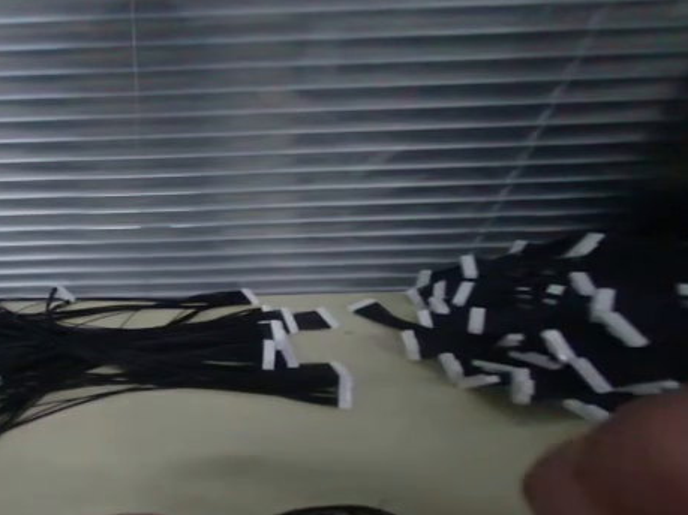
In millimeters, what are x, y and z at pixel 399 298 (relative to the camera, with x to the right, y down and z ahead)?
(51, 57, 547)

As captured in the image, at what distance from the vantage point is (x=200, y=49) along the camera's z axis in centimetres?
60.2

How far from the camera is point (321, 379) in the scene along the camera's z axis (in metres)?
0.375

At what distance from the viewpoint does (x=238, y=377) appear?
0.353 metres

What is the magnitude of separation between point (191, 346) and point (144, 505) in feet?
0.555

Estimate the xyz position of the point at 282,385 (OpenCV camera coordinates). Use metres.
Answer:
(-0.039, 0.126, 0.358)

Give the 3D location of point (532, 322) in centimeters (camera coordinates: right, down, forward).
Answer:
(13.4, 7.2, 46.0)

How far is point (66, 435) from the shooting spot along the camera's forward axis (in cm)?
25.5

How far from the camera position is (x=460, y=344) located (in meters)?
0.443

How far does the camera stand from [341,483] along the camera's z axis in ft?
0.926

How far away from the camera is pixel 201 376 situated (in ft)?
1.129

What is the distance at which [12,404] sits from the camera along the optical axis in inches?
10.42

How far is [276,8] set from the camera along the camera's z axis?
631mm
